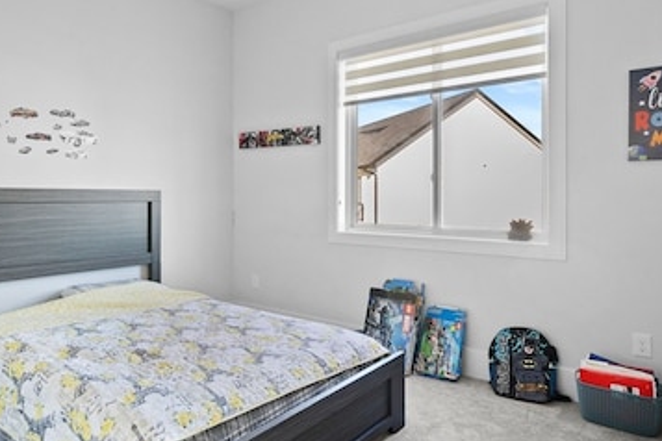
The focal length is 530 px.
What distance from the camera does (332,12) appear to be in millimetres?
4031

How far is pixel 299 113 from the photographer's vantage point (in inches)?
167

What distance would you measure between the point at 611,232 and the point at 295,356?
1891mm

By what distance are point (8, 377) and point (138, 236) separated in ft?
5.57

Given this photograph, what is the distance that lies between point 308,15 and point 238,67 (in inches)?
32.7

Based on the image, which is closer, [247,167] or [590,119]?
[590,119]

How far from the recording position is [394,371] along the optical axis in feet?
8.80

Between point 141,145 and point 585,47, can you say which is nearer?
point 585,47

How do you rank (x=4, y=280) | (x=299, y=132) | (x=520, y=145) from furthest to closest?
(x=299, y=132) > (x=520, y=145) > (x=4, y=280)

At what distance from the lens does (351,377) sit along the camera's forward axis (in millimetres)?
2398

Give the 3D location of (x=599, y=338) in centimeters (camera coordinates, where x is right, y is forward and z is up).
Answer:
(143, 316, -63)

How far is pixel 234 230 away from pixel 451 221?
190cm

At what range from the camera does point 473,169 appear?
146 inches

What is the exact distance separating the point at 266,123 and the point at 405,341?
210 centimetres

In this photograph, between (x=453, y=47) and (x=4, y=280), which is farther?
(x=453, y=47)

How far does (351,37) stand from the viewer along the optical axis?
3945mm

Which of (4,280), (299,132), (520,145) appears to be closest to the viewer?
(4,280)

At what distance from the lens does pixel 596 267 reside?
315 cm

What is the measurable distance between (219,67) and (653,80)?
10.2 ft

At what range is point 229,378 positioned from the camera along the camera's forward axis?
1.99m

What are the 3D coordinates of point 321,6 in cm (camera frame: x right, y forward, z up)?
(-9, 409, 167)

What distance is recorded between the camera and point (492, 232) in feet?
11.9

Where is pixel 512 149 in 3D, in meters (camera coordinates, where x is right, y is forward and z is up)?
(1.13, 3.57, 0.46)
